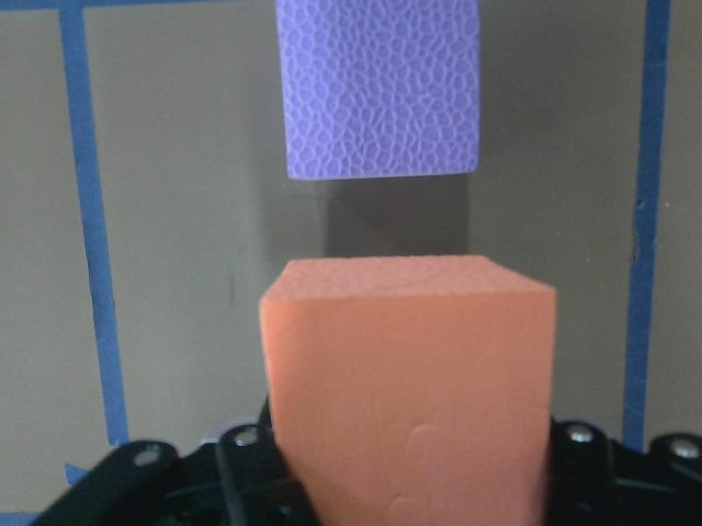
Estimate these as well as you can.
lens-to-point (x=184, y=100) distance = 21.4 centimetres
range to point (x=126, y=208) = 22.2 centimetres
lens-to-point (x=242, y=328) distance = 23.0 centimetres
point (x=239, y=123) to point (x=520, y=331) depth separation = 11.3 centimetres
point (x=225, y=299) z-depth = 22.8 centimetres
